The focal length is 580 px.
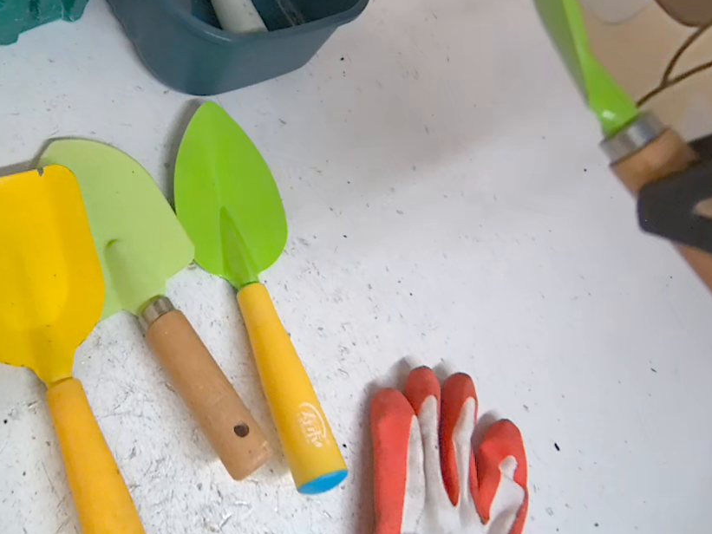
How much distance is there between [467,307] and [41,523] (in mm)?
289

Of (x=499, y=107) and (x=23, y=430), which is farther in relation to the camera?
(x=499, y=107)

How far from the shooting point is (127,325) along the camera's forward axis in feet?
0.93

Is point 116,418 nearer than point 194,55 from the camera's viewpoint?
Yes

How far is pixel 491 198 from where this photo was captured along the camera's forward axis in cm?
48.0

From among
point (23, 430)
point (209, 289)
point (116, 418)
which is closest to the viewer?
point (23, 430)

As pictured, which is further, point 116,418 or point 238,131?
point 238,131

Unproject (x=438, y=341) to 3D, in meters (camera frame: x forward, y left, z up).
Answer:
(0.396, -0.045, -0.043)

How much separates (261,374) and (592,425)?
0.24 m

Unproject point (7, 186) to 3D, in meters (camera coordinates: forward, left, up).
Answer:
(0.249, 0.168, 0.036)

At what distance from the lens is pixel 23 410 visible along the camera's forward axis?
23.9 cm

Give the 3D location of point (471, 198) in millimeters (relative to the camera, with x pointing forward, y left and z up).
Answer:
(466, -77, 48)

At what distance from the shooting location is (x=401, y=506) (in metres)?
0.32

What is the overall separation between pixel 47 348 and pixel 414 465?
195 millimetres

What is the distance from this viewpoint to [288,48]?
37.2 centimetres

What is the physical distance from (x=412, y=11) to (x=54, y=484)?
1.475 ft

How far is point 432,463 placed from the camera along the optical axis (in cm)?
33.1

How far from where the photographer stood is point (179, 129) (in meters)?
0.35

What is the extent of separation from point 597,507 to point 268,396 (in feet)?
0.74

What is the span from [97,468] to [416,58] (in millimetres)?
391

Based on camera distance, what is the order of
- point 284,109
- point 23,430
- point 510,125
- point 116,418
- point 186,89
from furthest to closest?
point 510,125 > point 284,109 > point 186,89 > point 116,418 > point 23,430

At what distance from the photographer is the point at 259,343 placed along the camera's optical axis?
0.31 meters

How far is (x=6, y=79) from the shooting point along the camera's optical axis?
0.946ft
